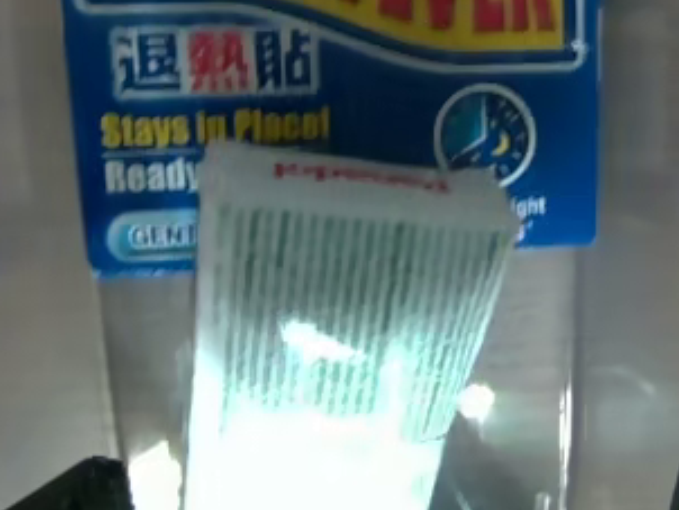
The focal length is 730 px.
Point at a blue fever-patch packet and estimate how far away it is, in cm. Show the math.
Location: (333, 77)
Edge pixels: (68, 54), (598, 26)
Size in pixels = √((598 − 68)² + (54 − 26)²) = 531 px
Real size ≈ 10.0 cm
Distance from the camera = focal length × real size / size in pixels = 730 × 10.0 / 531 = 13.7 cm
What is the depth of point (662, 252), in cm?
18.9
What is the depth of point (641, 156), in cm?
18.5
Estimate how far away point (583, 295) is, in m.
0.188
